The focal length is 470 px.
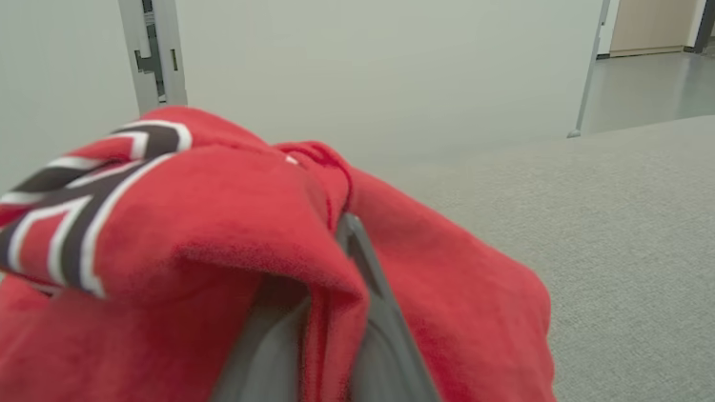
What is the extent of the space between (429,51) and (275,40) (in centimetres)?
32.0

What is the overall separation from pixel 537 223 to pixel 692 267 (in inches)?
5.18

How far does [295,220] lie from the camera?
8.0cm

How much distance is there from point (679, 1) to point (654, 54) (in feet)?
1.23

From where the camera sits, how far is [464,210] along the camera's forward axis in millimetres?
519

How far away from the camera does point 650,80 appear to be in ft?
9.37

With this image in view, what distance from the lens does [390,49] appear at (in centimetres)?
90.1

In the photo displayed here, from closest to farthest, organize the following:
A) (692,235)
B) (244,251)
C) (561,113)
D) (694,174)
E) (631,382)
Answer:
(244,251), (631,382), (692,235), (694,174), (561,113)

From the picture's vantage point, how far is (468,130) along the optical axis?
1.06 m

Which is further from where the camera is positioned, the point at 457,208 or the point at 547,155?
the point at 547,155

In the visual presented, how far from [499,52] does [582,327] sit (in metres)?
0.78

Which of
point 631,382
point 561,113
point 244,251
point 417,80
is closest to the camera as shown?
point 244,251

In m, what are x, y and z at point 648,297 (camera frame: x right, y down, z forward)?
(0.231, 0.077, 0.400)

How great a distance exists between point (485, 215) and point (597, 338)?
177mm

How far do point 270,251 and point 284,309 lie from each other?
0.01 metres

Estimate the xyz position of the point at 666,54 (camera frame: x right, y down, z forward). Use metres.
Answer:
(2.184, -1.041, 3.492)

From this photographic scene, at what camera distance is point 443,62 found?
0.97m

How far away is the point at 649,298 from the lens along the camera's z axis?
40.0 cm

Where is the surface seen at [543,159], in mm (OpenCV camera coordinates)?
(251, -57, 665)

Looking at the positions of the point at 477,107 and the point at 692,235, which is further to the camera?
the point at 477,107

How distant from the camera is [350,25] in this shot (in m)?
0.85

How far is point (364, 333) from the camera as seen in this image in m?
0.08
